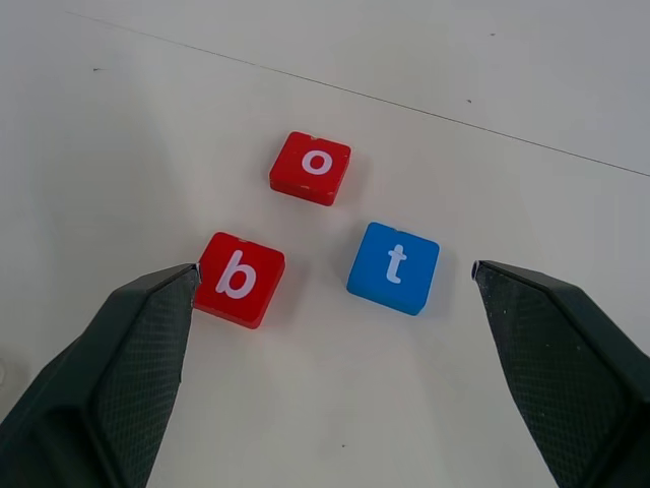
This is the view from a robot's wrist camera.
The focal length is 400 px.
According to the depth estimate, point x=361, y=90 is 22.0 cm from the camera.
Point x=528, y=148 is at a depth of 20.2 cm.
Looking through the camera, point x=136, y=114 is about 20.8 cm away.
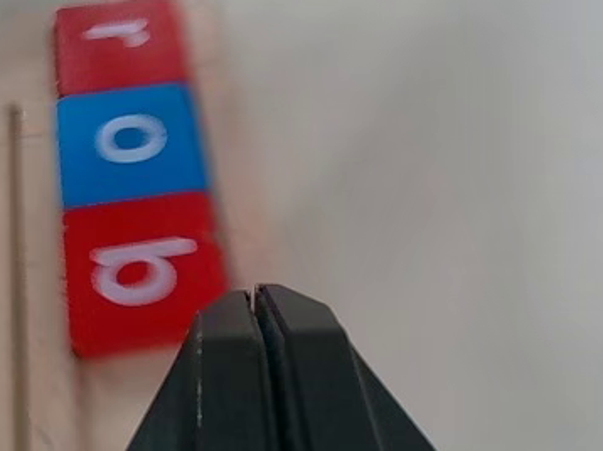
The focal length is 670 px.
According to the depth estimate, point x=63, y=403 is 10.9 cm from the camera.
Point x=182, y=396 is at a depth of 6.7 cm.
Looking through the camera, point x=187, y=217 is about 12.5 cm away.
